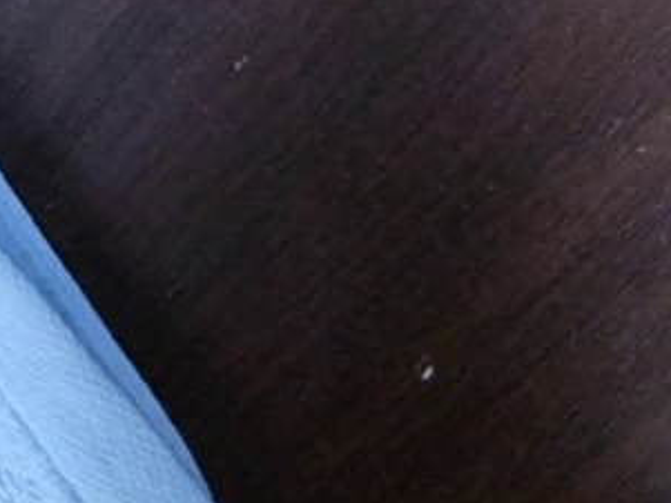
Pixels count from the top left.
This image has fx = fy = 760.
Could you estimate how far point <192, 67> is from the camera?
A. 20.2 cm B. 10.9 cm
B.
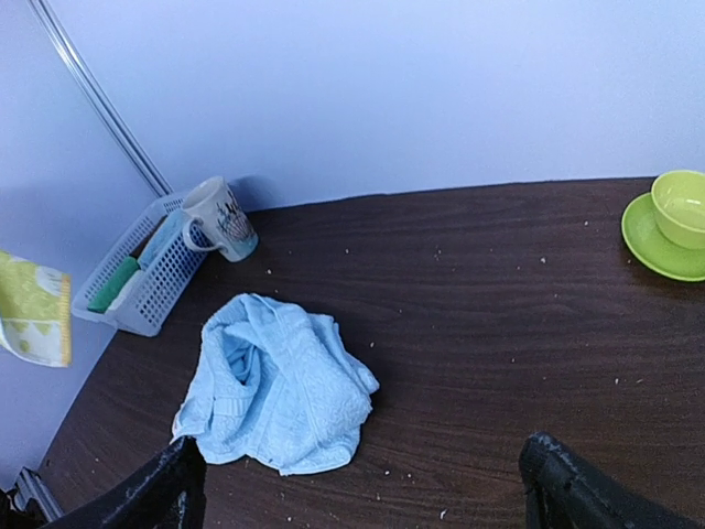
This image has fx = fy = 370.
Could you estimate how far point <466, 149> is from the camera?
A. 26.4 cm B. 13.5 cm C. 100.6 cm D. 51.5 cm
D.
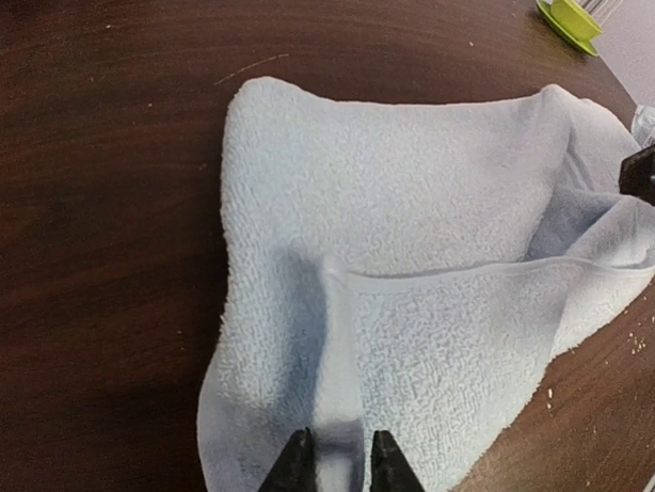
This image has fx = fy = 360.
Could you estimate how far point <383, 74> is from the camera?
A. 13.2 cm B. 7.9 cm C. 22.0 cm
C.
